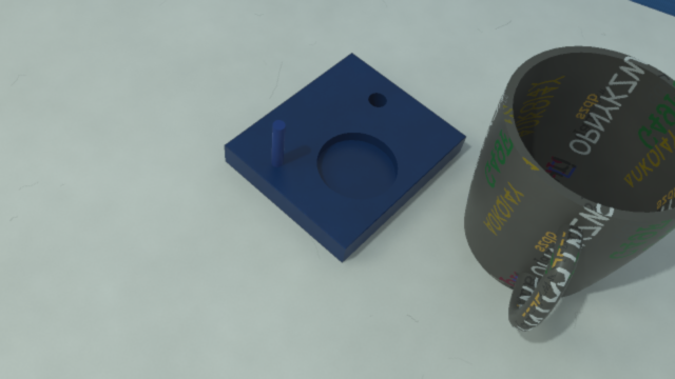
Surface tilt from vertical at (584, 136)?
6 degrees
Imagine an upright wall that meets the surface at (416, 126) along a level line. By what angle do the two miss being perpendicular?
0 degrees
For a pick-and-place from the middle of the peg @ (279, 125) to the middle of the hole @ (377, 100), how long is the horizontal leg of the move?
7.3 cm
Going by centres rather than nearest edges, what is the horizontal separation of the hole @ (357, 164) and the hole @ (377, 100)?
4.8 cm
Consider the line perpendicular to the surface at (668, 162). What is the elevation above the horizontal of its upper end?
4 degrees
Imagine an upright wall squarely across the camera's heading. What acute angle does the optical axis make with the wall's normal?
56 degrees
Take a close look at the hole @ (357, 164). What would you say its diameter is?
4.4 cm
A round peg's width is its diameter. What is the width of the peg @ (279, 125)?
0.6 cm
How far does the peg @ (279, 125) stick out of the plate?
3.1 cm
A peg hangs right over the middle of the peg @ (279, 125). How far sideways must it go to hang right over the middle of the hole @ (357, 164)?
4.2 cm
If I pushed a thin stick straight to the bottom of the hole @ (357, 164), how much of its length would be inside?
0.7 cm
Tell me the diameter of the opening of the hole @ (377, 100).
1.1 cm
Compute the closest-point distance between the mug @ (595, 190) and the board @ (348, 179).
2.0 cm
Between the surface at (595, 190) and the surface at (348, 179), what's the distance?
13.4 cm
